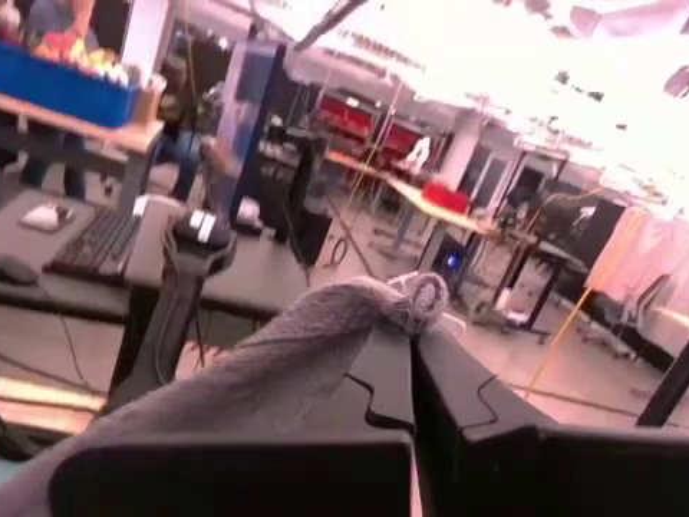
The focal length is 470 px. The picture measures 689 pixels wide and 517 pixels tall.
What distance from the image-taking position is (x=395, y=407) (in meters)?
0.066

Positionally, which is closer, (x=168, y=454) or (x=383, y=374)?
(x=168, y=454)

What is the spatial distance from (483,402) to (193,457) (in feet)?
0.146

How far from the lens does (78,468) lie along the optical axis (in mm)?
35

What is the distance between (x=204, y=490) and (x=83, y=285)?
1094 mm

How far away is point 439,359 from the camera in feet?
0.268

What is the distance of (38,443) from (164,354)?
0.303 m

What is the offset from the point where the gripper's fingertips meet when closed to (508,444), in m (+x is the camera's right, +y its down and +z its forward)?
(0.004, 0.001, -0.060)

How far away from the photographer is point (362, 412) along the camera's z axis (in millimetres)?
64

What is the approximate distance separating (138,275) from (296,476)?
1.016 m

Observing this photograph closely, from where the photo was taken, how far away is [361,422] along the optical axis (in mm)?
61

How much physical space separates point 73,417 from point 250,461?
868 mm

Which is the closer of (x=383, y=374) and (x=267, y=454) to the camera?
(x=267, y=454)

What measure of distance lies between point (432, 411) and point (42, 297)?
1.022 m

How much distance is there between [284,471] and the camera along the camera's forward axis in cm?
3.5

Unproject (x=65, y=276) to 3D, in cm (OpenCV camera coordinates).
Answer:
(-58.8, 3.8, 99.5)

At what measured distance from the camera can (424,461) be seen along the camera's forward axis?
0.082m

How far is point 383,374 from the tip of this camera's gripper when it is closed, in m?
0.034

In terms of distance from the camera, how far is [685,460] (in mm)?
34

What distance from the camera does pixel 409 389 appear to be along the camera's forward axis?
0.242ft

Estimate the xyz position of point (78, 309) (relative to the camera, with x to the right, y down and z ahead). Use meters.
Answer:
(-0.521, 0.100, 0.922)

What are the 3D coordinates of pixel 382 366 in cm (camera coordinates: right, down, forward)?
(0.6, 1.8, 7.9)
